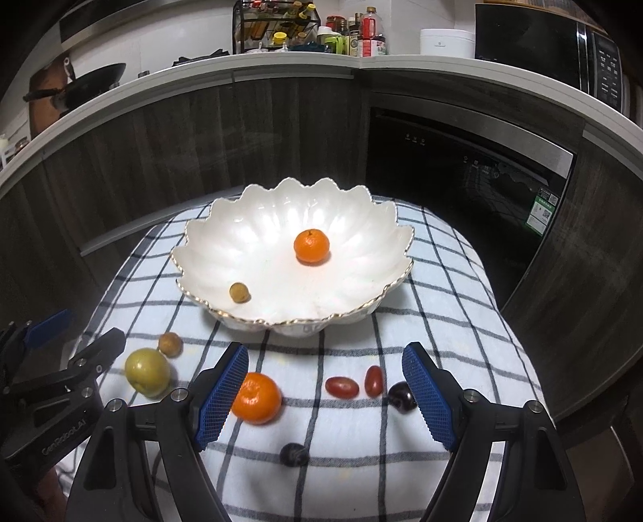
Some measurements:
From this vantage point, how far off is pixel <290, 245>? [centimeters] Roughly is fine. 36cm
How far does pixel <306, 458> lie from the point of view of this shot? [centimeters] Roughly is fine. 15cm
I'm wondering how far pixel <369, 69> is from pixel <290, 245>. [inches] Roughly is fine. 24in
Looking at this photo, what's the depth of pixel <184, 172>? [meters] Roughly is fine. 0.55m
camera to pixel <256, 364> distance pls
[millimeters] 225mm
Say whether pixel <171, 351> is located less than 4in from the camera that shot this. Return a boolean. False
